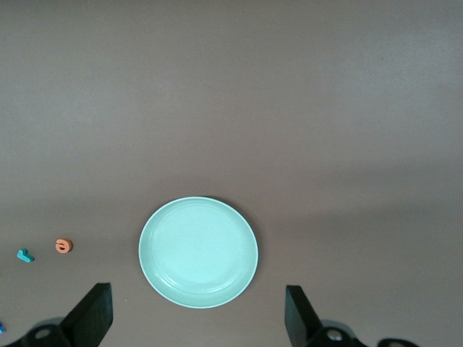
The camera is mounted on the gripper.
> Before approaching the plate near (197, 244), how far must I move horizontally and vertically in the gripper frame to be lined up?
25 mm left, 82 mm down
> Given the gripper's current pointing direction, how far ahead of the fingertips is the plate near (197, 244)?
approx. 335 mm
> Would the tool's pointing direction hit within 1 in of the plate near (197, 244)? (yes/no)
no
